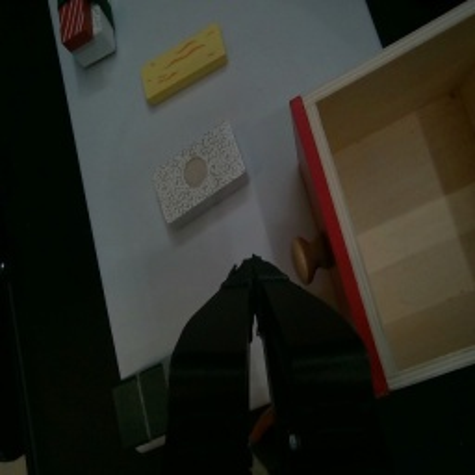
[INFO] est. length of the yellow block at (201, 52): 7.4 cm
